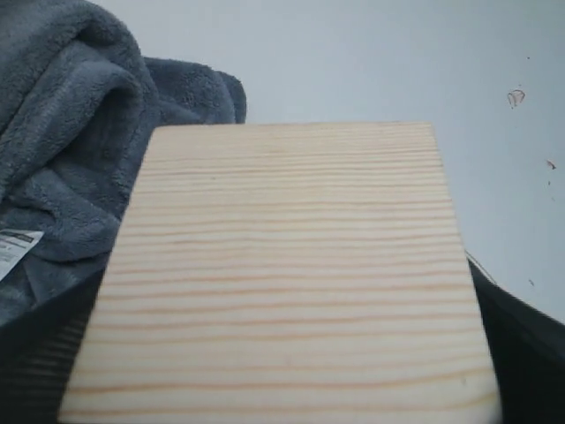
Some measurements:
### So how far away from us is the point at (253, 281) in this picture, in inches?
3.1 inches

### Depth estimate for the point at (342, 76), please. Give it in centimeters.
41.1 centimeters

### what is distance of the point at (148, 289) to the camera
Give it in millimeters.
80 millimeters

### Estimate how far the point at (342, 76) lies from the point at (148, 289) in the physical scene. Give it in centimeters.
36.4 centimeters

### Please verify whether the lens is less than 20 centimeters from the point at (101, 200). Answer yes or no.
no

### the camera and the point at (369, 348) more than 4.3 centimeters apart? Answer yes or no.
yes

